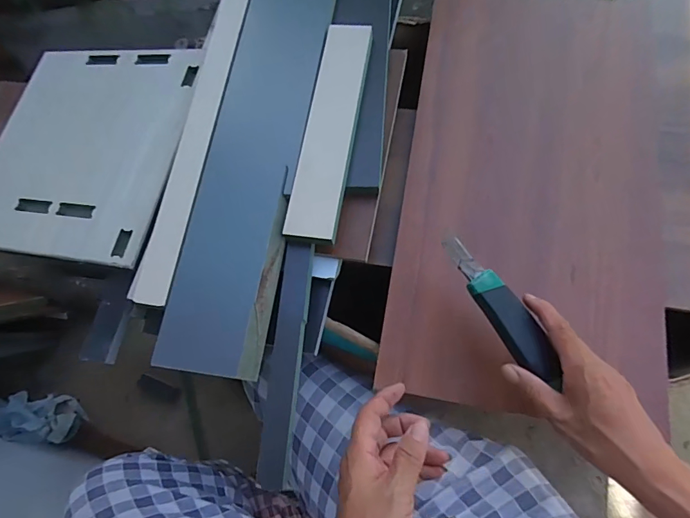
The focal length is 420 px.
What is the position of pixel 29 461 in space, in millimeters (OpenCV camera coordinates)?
(-619, 397, 807)

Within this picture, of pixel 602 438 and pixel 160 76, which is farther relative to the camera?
pixel 160 76

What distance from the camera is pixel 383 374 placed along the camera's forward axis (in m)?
0.412

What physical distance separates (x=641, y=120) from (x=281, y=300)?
1.510 feet

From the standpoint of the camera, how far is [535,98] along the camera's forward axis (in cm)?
50.4

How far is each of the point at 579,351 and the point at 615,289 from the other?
0.143 metres

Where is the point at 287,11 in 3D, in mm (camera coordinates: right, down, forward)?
(-71, -301, 518)

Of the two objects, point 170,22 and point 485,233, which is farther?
point 170,22

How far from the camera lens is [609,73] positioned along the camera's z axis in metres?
0.517

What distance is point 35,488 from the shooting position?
0.730 m

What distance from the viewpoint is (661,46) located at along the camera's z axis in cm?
52.5

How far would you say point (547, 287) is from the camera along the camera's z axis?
0.423m

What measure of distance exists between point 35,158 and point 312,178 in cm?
39.4

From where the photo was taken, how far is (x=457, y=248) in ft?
1.220

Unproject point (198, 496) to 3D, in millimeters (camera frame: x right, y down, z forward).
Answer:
(-167, 270, 469)

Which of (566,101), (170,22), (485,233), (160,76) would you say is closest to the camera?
(485,233)

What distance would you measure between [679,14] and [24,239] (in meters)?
0.858

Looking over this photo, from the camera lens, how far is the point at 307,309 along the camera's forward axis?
40.6 centimetres

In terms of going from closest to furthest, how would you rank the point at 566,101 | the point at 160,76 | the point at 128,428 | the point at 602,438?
the point at 602,438
the point at 566,101
the point at 160,76
the point at 128,428

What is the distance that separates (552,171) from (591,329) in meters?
0.177

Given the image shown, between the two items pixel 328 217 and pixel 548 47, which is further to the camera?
pixel 548 47

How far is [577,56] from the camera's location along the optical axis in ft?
1.731

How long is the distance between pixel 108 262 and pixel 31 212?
6.00 inches
